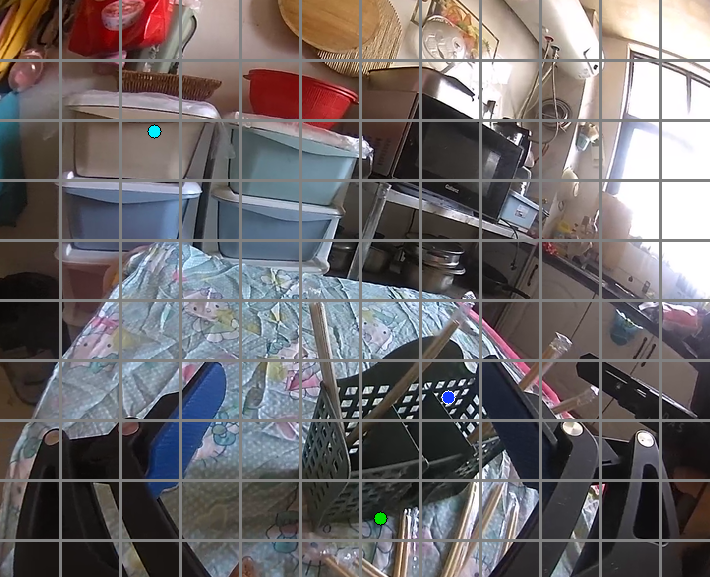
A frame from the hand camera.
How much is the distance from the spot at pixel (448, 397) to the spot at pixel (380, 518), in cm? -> Roughly 13.7 centimetres in a straight line.
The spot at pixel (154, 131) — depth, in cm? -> It's roughly 44.5 centimetres from the lens.
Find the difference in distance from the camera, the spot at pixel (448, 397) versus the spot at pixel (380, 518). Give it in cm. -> 5.5 centimetres more distance.
